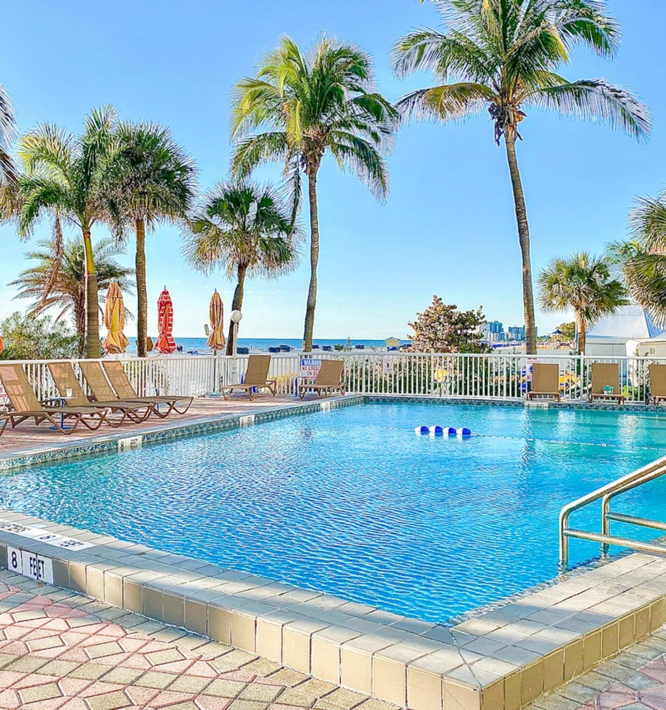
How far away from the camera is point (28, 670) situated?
2.79 metres

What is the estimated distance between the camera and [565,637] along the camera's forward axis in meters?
2.75

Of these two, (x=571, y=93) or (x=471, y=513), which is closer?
(x=471, y=513)

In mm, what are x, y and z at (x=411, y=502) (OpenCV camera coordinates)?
(695, 1314, 6277)

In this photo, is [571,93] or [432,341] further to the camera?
[432,341]

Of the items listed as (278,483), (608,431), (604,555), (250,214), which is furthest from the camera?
(250,214)

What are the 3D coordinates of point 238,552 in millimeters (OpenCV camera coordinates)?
(-651, 1356, 4859)

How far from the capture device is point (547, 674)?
2602 mm

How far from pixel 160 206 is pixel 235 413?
8.42m

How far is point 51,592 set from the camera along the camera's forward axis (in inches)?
145

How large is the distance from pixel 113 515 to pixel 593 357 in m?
11.5

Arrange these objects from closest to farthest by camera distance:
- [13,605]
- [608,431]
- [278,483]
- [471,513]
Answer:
1. [13,605]
2. [471,513]
3. [278,483]
4. [608,431]

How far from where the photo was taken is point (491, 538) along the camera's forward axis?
17.1ft

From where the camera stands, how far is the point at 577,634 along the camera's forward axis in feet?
9.08

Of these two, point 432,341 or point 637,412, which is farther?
point 432,341

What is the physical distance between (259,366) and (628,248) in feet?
54.4

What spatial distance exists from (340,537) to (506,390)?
414 inches

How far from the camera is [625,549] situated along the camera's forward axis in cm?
466

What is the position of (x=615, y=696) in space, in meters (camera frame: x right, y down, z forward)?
(1.02, 1.23, 2.55)

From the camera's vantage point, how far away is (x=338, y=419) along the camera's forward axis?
12508 mm

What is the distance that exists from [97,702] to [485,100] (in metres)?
17.0

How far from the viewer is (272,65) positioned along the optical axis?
60.7 feet

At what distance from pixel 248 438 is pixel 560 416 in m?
6.12
